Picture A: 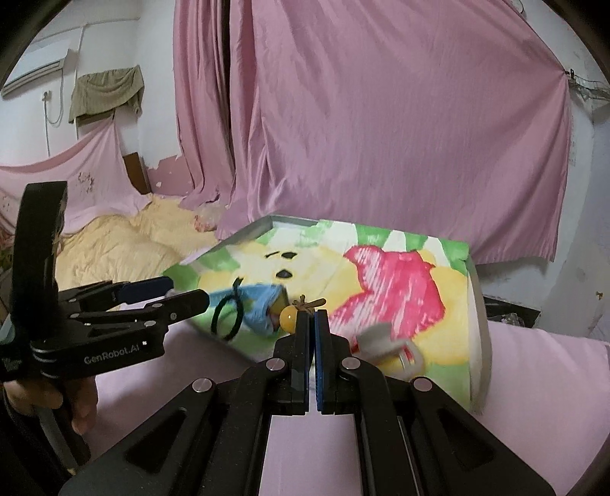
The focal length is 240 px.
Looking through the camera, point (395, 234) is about 33 centimetres away.
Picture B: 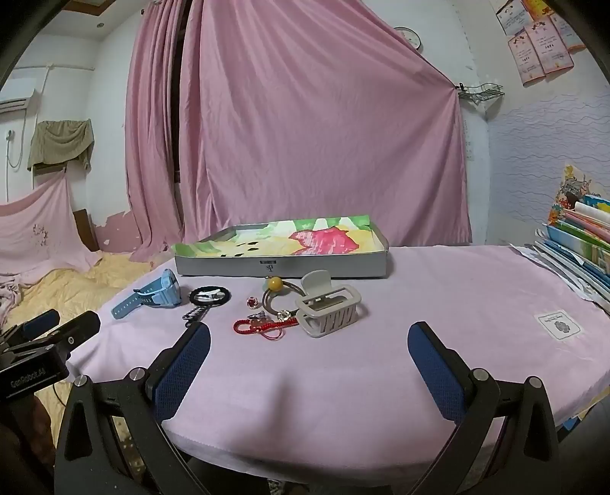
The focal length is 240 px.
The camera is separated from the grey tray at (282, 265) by 32 centimetres.
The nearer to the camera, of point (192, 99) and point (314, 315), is point (314, 315).
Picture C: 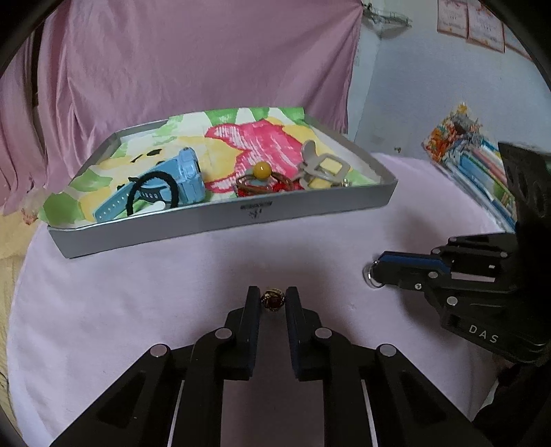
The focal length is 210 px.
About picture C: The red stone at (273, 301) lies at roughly 12 centimetres from the camera.
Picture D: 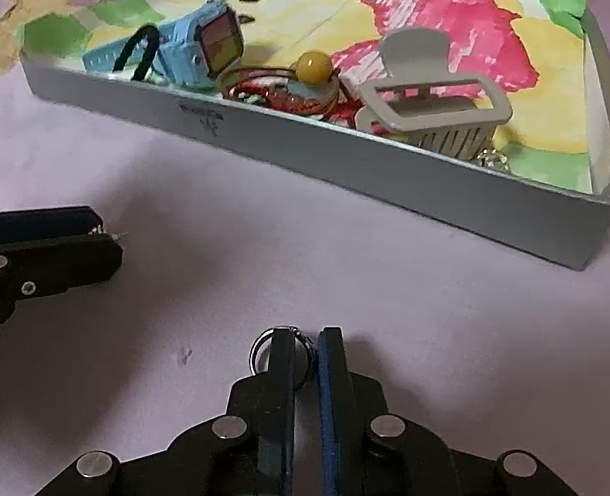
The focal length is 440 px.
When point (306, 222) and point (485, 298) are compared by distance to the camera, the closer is point (485, 298).
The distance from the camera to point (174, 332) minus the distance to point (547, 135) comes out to -5 centimetres.
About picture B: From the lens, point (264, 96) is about 102 centimetres away.
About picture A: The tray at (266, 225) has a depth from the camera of 41 centimetres.
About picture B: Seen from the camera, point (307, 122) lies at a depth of 104 centimetres.
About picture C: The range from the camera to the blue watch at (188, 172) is 15 centimetres.
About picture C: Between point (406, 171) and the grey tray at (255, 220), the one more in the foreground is the grey tray at (255, 220).
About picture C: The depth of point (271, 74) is 74 centimetres.
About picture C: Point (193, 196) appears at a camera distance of 16 centimetres.
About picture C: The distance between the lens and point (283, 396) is 9 centimetres.
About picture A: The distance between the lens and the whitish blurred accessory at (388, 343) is 17 centimetres.
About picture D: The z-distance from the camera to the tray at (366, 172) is 16 centimetres.
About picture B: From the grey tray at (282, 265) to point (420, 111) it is 114 centimetres.
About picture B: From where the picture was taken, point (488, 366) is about 13 centimetres away.
